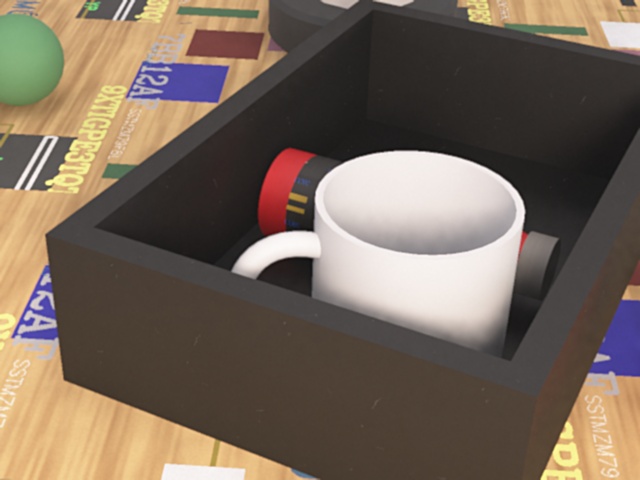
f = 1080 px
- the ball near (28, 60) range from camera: 65 cm.
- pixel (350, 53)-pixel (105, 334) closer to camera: Pixel (105, 334).
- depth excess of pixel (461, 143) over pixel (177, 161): 18 cm.
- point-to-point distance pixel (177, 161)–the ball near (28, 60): 22 cm.
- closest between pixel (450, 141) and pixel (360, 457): Pixel (360, 457).
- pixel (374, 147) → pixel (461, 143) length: 5 cm.
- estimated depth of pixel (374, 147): 65 cm.
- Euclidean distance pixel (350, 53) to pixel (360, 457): 29 cm.
